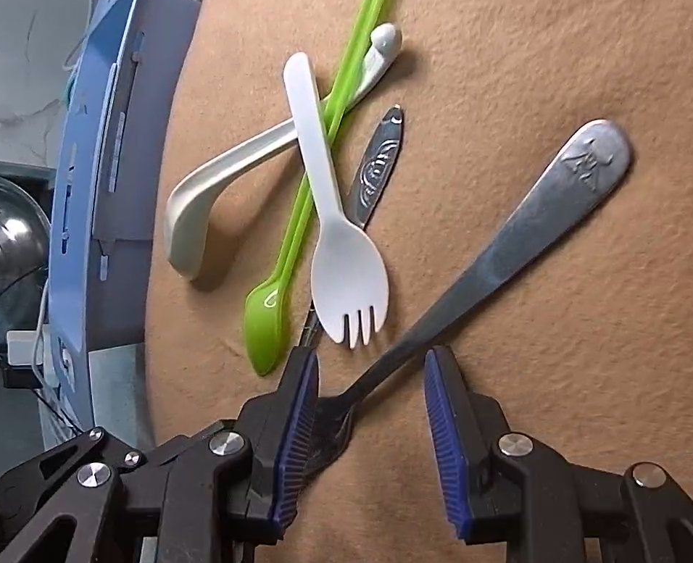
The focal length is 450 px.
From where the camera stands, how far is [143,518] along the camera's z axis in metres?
0.070

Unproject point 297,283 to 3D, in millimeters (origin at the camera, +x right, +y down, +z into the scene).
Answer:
(-19, 1, 171)

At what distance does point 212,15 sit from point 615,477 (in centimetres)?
29.2

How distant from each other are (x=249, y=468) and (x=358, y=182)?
10.0 centimetres

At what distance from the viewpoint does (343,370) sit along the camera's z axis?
0.506ft

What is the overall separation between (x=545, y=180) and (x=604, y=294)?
32 mm

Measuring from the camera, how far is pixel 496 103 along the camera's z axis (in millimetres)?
114

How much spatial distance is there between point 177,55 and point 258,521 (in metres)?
0.285

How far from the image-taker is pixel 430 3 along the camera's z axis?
0.128 m

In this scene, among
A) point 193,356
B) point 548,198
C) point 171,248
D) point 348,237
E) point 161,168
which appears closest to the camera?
point 548,198

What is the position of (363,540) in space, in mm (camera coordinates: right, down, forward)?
(5, 97, 147)

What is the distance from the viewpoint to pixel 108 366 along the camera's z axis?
0.420m

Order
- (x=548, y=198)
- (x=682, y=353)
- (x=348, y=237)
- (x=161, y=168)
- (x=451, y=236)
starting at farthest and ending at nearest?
(x=161, y=168) > (x=348, y=237) > (x=451, y=236) > (x=548, y=198) > (x=682, y=353)

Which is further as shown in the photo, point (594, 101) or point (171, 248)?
point (171, 248)

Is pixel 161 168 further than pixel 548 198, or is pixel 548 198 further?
pixel 161 168

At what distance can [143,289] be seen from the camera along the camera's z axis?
0.273 metres

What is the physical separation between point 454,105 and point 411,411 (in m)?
0.094

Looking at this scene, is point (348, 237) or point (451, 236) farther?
point (348, 237)

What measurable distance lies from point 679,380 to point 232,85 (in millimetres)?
226

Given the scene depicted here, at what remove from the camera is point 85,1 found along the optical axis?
0.476 m

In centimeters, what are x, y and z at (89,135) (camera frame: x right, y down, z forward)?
(-24.8, -13.3, 36.2)

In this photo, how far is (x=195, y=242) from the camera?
193 millimetres

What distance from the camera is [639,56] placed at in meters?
0.084
